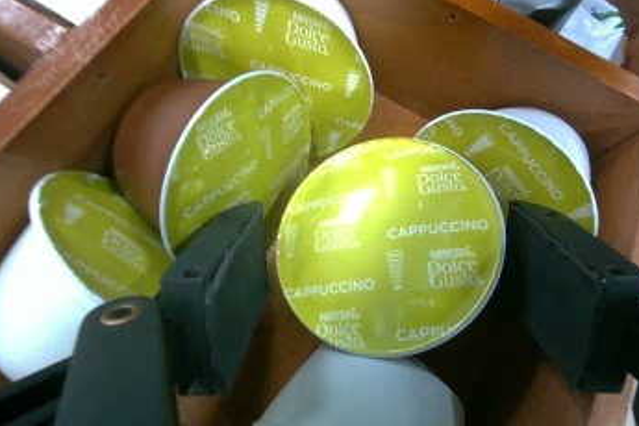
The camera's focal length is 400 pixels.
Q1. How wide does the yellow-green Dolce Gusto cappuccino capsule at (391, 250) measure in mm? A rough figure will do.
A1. Best guess: 45 mm.

